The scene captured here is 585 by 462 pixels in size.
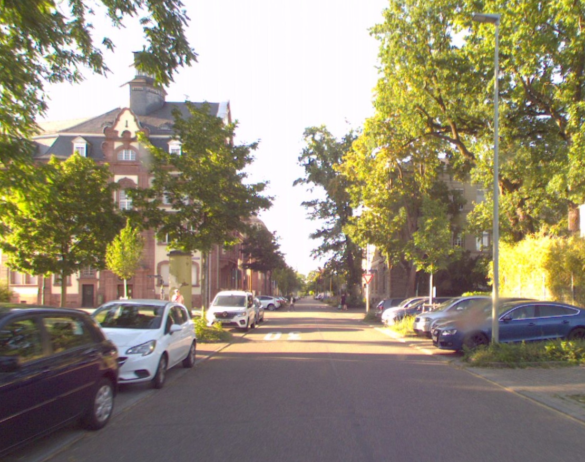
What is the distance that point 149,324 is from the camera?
31.1 ft

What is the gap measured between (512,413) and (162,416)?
4.62m

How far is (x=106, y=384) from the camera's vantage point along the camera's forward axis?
623 centimetres

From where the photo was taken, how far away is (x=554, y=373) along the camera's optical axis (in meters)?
9.34

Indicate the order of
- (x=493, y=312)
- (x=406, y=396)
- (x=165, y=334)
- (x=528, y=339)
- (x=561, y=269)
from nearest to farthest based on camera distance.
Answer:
(x=406, y=396) < (x=165, y=334) < (x=493, y=312) < (x=528, y=339) < (x=561, y=269)

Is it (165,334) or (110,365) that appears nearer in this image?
(110,365)

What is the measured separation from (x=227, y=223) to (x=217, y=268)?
130 ft

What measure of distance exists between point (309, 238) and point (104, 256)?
102 ft

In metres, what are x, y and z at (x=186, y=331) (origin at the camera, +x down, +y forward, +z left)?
(2.07, 10.72, 2.16)

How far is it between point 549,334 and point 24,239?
103 ft

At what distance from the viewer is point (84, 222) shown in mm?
34753

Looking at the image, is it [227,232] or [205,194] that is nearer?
[205,194]

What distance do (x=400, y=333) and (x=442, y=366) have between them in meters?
8.72

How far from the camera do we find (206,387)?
8817 mm

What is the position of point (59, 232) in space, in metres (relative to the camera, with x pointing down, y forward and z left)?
(0.21, 35.03, 14.87)

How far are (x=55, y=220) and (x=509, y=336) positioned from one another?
2982 cm

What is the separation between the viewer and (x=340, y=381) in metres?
9.00

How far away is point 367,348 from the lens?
15.1 m

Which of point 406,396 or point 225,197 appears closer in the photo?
point 406,396

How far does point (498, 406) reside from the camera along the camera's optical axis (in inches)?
266

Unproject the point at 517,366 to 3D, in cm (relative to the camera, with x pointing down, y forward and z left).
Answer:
(284, 1022, -481)

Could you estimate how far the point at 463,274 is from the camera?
50989mm

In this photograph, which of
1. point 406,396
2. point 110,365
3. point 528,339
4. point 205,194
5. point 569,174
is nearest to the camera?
point 110,365
